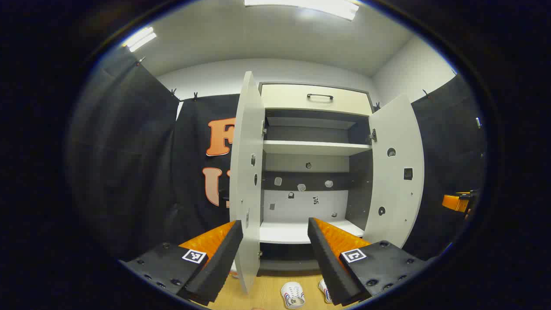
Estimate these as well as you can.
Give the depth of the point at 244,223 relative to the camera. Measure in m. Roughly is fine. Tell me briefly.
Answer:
It's about 0.30 meters away.
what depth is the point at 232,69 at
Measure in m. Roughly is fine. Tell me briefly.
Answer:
The camera is 1.68 meters from the point at 232,69.
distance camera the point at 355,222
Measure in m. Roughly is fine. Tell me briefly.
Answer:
Roughly 0.60 meters from the viewpoint.
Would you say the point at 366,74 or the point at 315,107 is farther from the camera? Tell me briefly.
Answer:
The point at 366,74 is more distant.
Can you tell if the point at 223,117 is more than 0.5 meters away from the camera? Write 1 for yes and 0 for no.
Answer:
1
